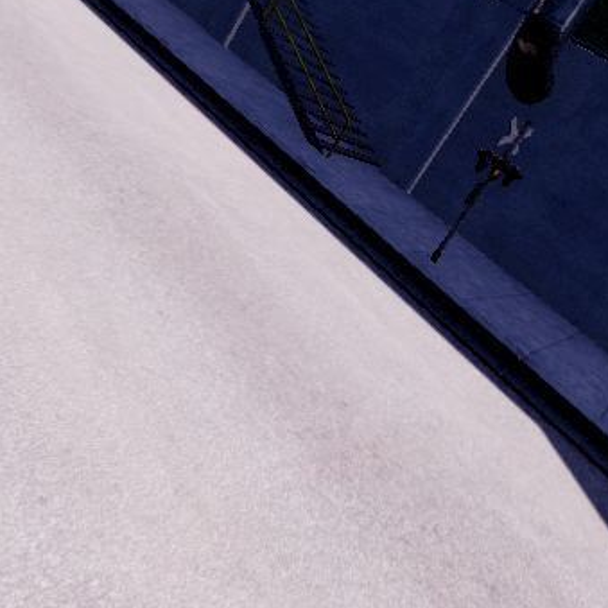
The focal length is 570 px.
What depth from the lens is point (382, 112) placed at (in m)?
14.0

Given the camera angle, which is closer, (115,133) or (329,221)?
(115,133)

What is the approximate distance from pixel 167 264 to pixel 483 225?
8.88 m

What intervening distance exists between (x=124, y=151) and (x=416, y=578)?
5.63 m

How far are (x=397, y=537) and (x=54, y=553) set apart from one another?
2.21 metres

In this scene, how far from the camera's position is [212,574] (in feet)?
10.9

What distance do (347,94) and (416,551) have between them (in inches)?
498

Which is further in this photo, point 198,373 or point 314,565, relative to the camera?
point 198,373

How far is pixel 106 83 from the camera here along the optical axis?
8929 millimetres

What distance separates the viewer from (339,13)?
576 inches

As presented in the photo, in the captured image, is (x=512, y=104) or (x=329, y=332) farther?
(x=512, y=104)

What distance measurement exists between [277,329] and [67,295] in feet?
6.20

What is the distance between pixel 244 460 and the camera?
4096mm

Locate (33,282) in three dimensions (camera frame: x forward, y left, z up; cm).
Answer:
(442, 187, 20)

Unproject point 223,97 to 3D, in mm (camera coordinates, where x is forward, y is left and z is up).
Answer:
(11162, 1565, 4114)

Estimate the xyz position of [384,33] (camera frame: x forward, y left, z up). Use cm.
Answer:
(1382, -208, 703)

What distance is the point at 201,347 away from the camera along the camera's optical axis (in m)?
4.83

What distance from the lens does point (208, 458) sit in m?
3.95

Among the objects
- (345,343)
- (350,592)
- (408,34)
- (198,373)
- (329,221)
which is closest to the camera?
(350,592)

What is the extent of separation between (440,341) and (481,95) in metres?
7.48

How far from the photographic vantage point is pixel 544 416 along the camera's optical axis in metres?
7.34

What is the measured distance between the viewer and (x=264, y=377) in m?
4.94

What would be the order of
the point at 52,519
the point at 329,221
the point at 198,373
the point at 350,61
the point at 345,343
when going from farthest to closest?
1. the point at 350,61
2. the point at 329,221
3. the point at 345,343
4. the point at 198,373
5. the point at 52,519
